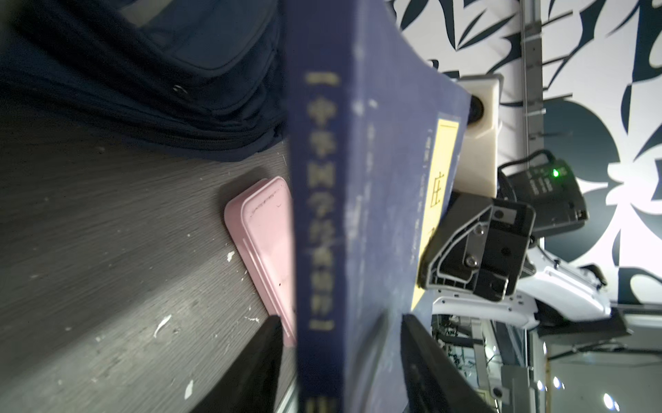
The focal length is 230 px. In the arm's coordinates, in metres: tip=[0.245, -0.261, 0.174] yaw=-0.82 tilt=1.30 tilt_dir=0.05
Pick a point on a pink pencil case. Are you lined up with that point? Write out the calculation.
Pink pencil case: at (258, 212)
Where the gripper would land if it went straight down: (113, 318)
Offset right in the picture ≈ 0.087 m
Offset up in the picture ≈ 0.089 m
Picture right, in the arm's axes = (cos(yaw), sin(yaw)) = (cos(-0.82), sin(-0.82)) = (0.682, -0.731)
Picture up, in the arm's axes = (-sin(yaw), cos(yaw)) = (0.731, 0.682)
Move = offset right · picture right + offset up · picture up = 0.087 · (0.682, -0.731) + 0.089 · (0.731, 0.682) = (0.124, -0.003) m
Target = tip + move = (0.245, -0.261) + (0.124, -0.003) = (0.369, -0.264) m
Distance to move = √(0.124² + (-0.003)²) = 0.124 m
Lined up (within 0.02 m)? 0.124 ≥ 0.02, so no
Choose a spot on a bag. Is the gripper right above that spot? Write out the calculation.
Bag: at (118, 59)
Where the gripper would land if it went straight down: (113, 318)
Offset right in the picture ≈ -0.057 m (measured in the arm's xy plane; from this camera angle, the point appears right of the landing spot)
Offset up in the picture ≈ 0.130 m
Picture right, in the arm's axes = (cos(yaw), sin(yaw)) = (cos(-0.82), sin(-0.82)) = (0.682, -0.731)
Picture up, in the arm's axes = (-sin(yaw), cos(yaw)) = (0.731, 0.682)
Move = offset right · picture right + offset up · picture up = -0.057 · (0.682, -0.731) + 0.130 · (0.731, 0.682) = (0.056, 0.130) m
Target = tip + move = (0.245, -0.261) + (0.056, 0.130) = (0.301, -0.131) m
Distance to move = √(0.056² + 0.130²) = 0.142 m
Lined up (within 0.02 m)? 0.142 ≥ 0.02, so no
